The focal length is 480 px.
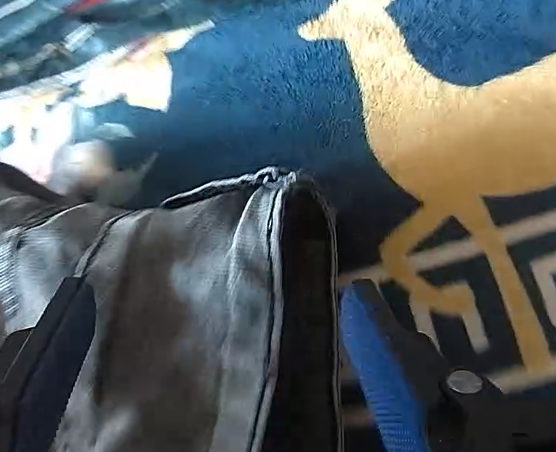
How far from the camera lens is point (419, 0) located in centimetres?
22.7

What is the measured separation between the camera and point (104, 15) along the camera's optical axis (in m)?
0.313

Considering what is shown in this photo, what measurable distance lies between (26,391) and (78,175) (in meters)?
0.229

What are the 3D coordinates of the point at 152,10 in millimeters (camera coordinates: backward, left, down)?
(-297, 85, -149)

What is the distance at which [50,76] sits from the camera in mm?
322

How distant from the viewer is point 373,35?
0.744 feet

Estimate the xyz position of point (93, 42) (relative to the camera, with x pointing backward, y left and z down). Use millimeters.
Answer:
(-314, 135, -135)

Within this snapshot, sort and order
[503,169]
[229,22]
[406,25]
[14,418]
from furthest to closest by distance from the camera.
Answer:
[229,22] > [406,25] > [503,169] > [14,418]

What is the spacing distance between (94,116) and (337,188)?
0.176 metres

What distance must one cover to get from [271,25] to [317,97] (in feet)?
0.214

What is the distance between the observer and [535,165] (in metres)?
0.175

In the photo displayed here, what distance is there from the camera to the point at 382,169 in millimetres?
203

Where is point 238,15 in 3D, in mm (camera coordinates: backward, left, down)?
(-274, 23, -131)

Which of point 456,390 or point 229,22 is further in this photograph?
point 229,22

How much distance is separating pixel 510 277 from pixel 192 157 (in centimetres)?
16.7

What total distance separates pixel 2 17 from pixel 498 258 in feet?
1.370

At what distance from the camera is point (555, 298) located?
155 mm

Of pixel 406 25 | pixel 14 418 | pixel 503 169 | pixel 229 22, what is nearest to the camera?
pixel 14 418

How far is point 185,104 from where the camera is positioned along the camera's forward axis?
262 mm

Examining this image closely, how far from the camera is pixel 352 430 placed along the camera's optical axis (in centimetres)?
16.4

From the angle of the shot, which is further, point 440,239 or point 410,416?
point 440,239

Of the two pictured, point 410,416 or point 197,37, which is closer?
point 410,416

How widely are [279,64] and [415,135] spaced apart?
88 mm
